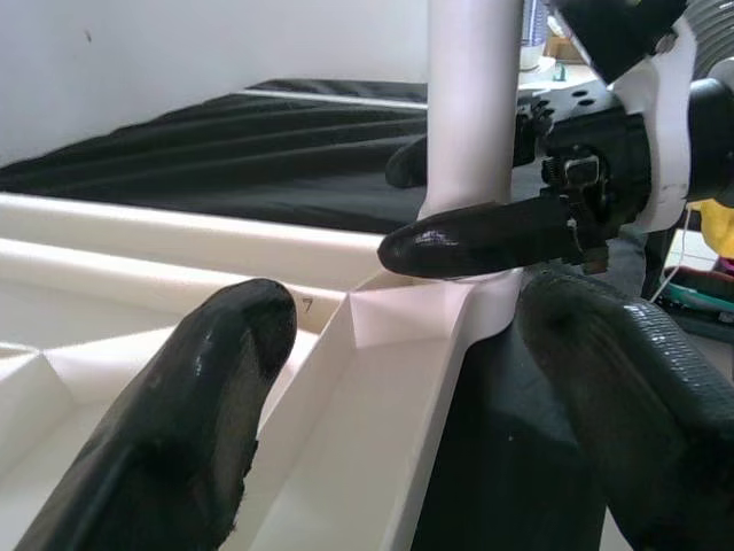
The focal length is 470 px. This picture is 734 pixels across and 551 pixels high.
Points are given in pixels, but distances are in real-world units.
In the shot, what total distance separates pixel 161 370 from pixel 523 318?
0.071 metres

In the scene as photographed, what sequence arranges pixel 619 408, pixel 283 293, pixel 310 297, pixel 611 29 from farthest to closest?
pixel 310 297 > pixel 611 29 > pixel 283 293 > pixel 619 408

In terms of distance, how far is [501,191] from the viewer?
192 millimetres

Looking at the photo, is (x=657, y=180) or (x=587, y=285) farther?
(x=657, y=180)

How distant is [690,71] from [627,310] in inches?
4.52

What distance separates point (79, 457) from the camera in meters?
0.059

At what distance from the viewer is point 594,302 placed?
0.251ft

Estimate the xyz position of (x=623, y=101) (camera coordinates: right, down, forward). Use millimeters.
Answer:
(85, -61, 160)

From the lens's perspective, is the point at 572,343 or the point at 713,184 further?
the point at 713,184

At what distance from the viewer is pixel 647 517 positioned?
6.7cm

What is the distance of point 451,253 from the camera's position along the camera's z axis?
175 mm

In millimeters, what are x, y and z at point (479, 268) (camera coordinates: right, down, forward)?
(40, -4, 177)

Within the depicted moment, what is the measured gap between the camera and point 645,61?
0.144 m

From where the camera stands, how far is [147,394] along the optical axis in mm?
61

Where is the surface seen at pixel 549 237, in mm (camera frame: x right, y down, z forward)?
(62, -15, 165)

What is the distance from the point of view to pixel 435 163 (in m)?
0.194

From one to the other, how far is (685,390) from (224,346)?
0.206ft

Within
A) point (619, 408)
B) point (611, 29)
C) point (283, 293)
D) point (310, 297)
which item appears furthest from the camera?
point (310, 297)

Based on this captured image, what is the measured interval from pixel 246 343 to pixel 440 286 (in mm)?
142

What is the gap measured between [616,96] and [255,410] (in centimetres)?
15.9

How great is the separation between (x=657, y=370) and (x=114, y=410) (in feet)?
0.238

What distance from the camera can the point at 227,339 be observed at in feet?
0.233

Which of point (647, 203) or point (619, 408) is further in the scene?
point (647, 203)
